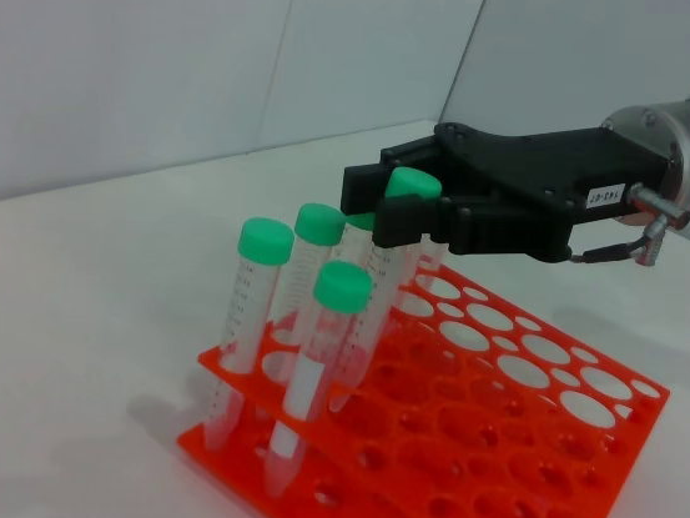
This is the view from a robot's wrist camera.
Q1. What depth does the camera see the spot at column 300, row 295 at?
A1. ~33.9 cm

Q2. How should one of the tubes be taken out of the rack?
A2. Grip it gently but firmly and lift it straight along its length so it doesn't catch on the rack or knock its neighbours.

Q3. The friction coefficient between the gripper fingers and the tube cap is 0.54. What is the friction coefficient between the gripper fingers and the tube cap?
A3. It is 0.54.

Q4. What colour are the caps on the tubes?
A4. The caps on the tubes are green.

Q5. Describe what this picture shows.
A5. A black robotic gripper is at the cap of one of several clear, green-capped tubes in a red rack on a white surface.

